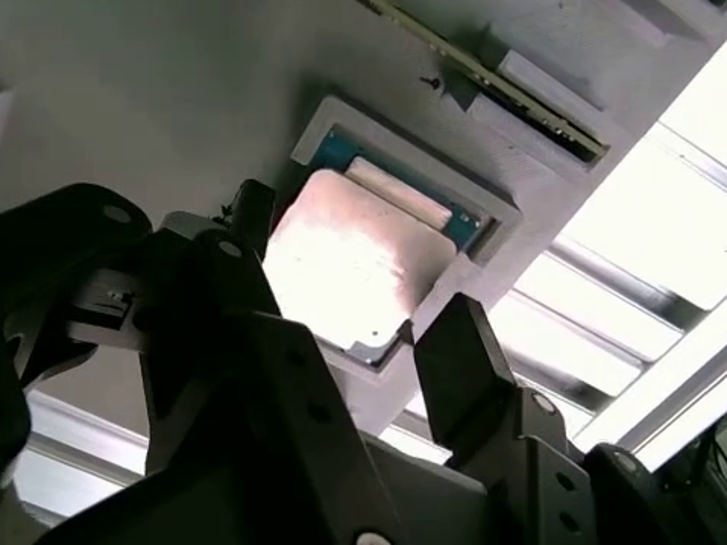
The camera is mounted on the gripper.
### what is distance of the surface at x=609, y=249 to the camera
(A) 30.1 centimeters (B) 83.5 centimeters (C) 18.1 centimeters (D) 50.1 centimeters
C

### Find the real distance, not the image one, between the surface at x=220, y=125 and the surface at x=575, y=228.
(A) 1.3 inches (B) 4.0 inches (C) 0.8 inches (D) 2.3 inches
B

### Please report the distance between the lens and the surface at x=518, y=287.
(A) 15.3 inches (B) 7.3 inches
B

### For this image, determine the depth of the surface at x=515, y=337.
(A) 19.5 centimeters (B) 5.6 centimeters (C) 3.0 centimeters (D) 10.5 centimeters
A

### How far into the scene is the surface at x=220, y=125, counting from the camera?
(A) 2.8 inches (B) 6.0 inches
B

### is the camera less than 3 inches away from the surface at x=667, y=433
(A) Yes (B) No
B

